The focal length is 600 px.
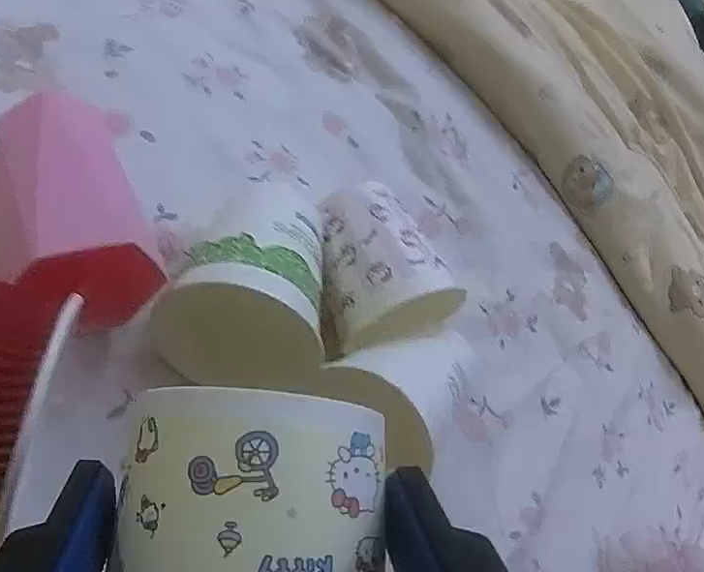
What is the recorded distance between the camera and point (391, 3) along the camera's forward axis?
0.517 m

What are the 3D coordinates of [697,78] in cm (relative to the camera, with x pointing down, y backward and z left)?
(-29.8, -71.8, -50.8)

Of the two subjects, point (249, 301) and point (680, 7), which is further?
point (680, 7)

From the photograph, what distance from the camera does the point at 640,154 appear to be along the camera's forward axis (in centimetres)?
63.1

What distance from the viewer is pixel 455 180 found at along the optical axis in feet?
1.472

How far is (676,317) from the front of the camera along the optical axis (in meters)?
0.509

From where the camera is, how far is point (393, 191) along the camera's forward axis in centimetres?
41.5

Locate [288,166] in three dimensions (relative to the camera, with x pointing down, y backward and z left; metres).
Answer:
(-0.073, -0.359, 0.038)

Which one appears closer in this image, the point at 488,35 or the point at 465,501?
the point at 465,501

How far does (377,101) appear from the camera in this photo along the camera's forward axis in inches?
17.87

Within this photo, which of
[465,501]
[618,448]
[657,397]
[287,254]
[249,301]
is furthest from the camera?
[657,397]

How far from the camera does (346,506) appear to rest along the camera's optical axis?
3.92 inches

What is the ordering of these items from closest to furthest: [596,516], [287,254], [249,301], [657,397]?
[249,301], [287,254], [596,516], [657,397]

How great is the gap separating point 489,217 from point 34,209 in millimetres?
341

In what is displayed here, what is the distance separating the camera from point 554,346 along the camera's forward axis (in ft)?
1.400

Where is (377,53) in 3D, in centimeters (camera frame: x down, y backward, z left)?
(-19.3, -47.2, -2.6)

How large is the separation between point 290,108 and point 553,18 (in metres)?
0.419

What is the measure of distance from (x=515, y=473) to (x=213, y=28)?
357 mm

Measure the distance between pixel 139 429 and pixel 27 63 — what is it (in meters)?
0.273

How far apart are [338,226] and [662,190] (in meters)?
0.440

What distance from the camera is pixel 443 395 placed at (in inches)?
10.10
